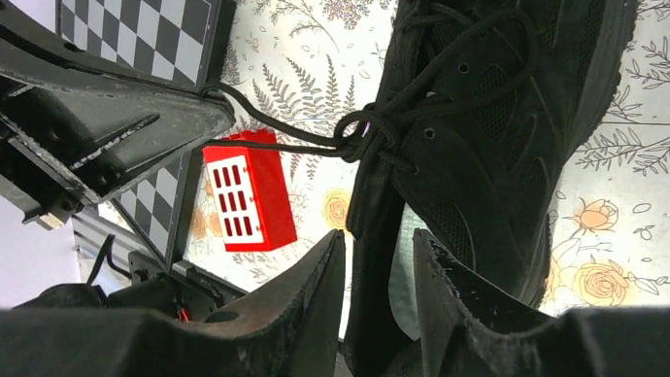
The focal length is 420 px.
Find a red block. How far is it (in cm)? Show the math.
Location: (244, 170)
Edges: (239, 146), (262, 251)
Apparent size = sqrt((262 - 239)^2 + (251 - 146)^2) = 107 px
True size: about 8.8 cm
Depth = focal length * true size / apparent size = 420 * 8.8 / 107 = 34.5 cm
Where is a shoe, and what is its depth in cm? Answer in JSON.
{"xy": [515, 24], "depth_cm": 16.6}
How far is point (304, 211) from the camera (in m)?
0.357
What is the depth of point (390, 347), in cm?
19.4
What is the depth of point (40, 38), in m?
0.197
